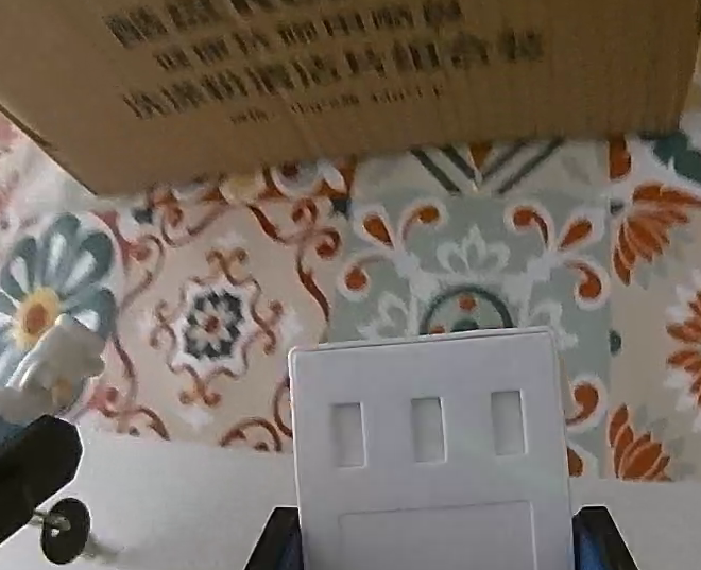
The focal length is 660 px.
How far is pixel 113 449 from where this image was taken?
0.229 metres

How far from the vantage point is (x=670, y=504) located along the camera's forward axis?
167mm

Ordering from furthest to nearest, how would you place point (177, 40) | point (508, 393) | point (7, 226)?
1. point (7, 226)
2. point (177, 40)
3. point (508, 393)

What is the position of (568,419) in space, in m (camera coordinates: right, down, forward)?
(0.065, 0.040, 0.186)

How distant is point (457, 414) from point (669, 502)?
104 millimetres

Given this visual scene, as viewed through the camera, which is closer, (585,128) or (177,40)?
(177,40)

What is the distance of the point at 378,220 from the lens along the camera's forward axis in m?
0.231

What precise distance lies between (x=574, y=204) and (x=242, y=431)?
136mm

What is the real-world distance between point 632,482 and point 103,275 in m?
0.214

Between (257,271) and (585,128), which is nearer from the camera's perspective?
(585,128)

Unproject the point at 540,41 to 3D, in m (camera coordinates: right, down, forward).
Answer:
(0.051, -0.070, 0.171)

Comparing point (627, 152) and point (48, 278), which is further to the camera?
point (48, 278)

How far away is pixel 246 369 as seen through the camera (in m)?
0.224

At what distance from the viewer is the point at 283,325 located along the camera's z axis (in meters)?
0.226

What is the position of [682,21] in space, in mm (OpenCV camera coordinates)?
(88, -76, 154)

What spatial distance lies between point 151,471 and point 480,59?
175 mm

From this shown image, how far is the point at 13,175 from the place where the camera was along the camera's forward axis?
308 mm

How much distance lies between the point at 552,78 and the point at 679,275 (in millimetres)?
75

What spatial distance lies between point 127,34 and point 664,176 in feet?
0.590

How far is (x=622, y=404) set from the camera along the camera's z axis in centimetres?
18.3

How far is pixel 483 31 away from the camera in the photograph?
17.0 centimetres

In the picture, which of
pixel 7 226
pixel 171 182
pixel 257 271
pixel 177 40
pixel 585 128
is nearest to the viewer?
pixel 177 40

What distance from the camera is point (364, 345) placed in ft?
0.375
